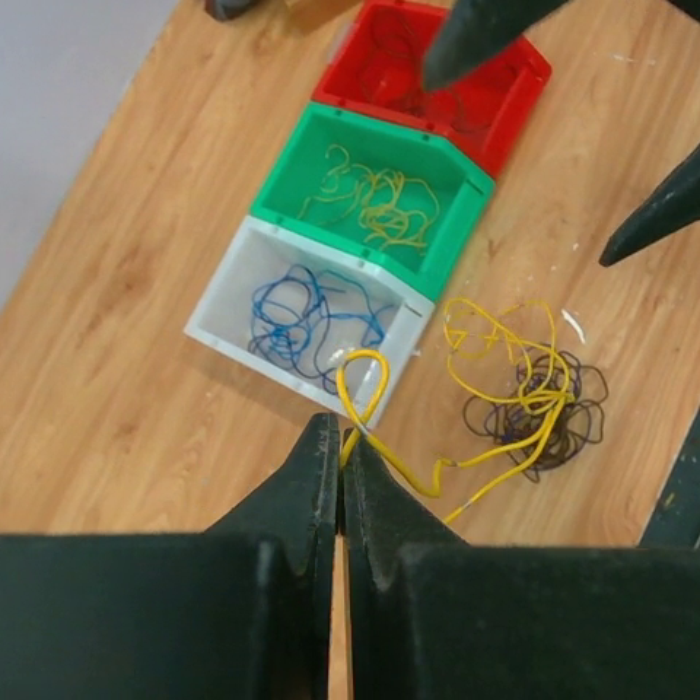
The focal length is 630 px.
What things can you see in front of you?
Coloured bins, wires, a wooden surface

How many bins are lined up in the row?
There are three bins in the row.

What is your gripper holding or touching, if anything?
My gripper is holding a yellow wire.

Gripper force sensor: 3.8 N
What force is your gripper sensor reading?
3.8 N

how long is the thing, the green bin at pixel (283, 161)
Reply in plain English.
The span of the green bin at pixel (283, 161) along its longest direction is 0.183 m.

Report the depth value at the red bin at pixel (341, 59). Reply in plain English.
The red bin at pixel (341, 59) has a depth from the camera of 0.579 m.

